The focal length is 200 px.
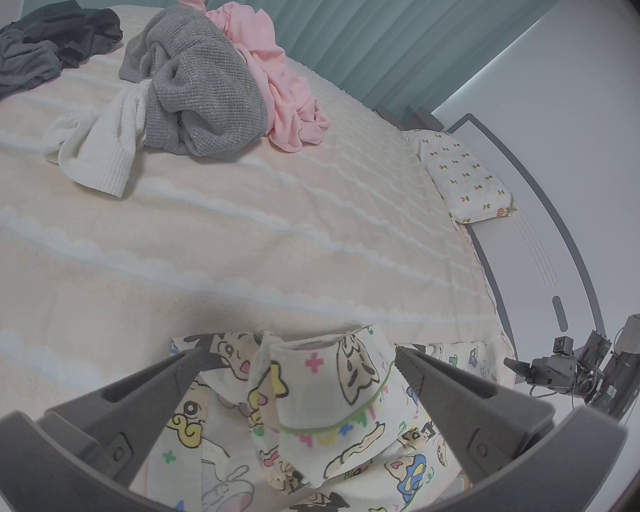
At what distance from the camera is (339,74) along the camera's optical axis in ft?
3.45

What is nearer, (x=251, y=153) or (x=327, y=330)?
(x=327, y=330)

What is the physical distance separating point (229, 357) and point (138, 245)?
100 millimetres

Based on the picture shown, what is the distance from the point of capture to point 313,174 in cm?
28.2

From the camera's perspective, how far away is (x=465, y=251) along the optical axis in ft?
2.27

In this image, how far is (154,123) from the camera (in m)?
0.12

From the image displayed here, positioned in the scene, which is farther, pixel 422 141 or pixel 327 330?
pixel 422 141

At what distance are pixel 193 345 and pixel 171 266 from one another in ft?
0.18

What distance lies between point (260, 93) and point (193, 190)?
12.9cm

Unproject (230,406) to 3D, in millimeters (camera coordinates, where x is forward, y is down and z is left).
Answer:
(105, 97, 55)

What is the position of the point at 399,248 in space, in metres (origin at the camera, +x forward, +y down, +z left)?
(0.337, -0.012, -0.135)

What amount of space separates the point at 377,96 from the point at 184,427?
1.79 m

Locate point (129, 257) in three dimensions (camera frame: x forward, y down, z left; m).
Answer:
(0.103, 0.002, 0.128)

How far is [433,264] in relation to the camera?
0.41m

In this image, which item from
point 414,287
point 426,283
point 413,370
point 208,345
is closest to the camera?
point 413,370

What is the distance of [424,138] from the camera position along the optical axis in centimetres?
98.6

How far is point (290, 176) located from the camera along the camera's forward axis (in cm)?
24.5

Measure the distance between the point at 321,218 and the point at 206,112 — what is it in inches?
6.48

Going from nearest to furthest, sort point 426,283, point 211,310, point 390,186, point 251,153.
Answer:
point 211,310 → point 251,153 → point 426,283 → point 390,186

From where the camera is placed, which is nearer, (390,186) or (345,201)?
(345,201)

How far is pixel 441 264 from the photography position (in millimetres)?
443

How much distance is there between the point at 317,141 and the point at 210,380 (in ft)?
1.21

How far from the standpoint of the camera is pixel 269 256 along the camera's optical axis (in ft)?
0.58
